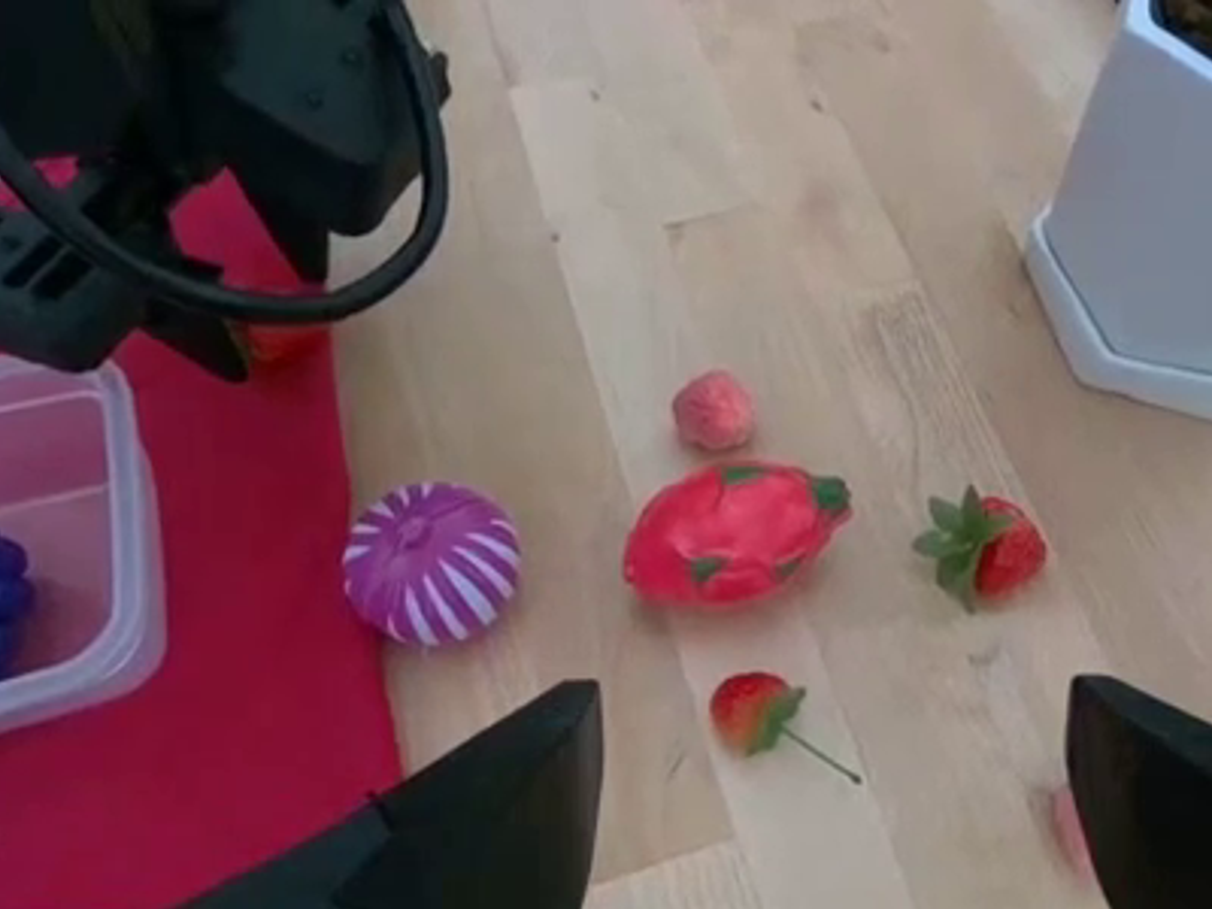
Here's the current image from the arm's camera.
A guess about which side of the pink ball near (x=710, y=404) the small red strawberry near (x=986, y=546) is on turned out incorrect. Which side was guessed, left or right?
left
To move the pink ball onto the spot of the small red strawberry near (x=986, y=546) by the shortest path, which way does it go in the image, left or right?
right
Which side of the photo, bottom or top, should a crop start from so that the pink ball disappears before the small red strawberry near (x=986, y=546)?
top
